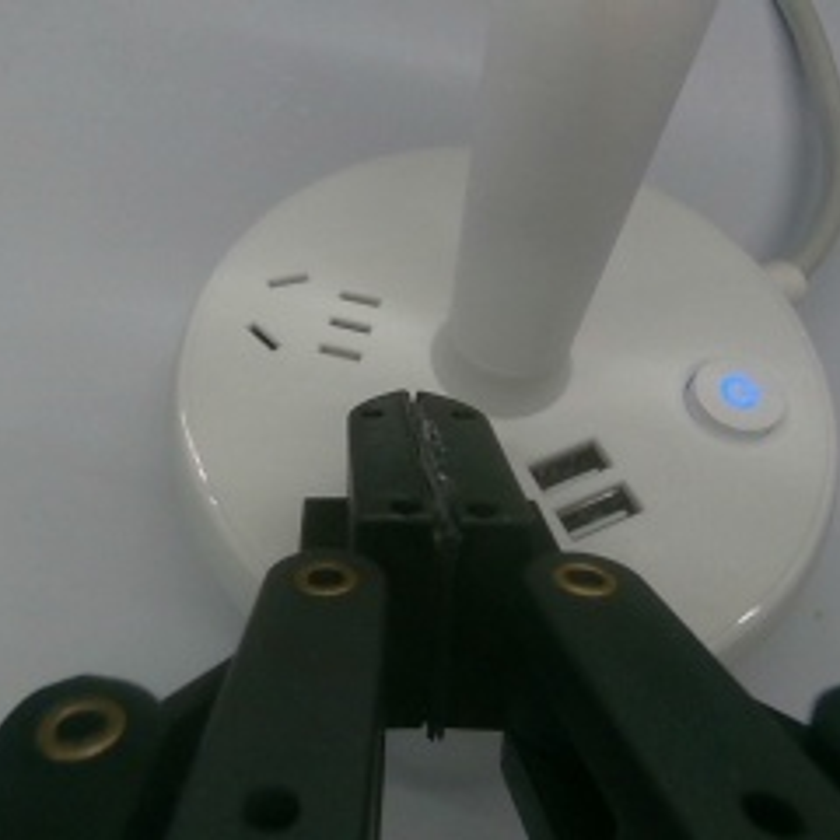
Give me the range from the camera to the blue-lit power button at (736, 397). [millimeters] 131 millimeters
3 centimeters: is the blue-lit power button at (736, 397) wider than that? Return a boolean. false
